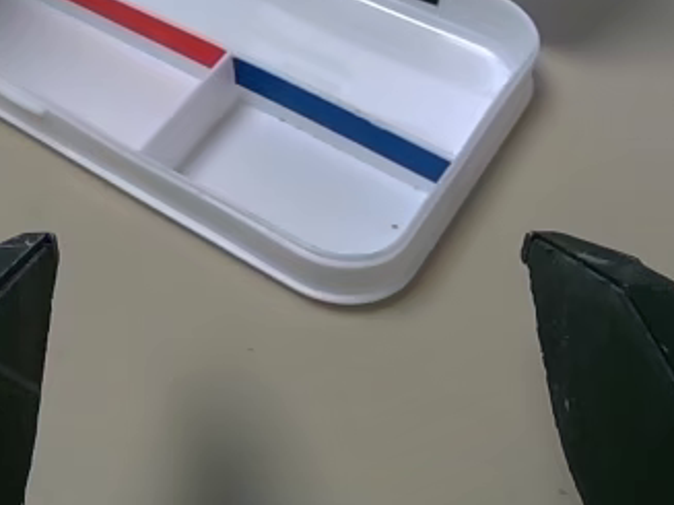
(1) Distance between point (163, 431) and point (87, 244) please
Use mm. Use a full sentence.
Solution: Point (163, 431) and point (87, 244) sit about 48mm from each other.
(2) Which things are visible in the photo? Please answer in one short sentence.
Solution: A white compartmented container with red and blue strips rests on a beige surface, with two dark gripper fingers at the edges.
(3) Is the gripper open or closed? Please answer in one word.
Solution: Open
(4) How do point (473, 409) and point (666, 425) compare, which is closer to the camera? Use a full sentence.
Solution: Point (473, 409) and point (666, 425) differ in depth, and the closer of them is point (666, 425).
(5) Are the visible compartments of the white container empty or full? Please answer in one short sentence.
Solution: The visible compartments appear to be empty.
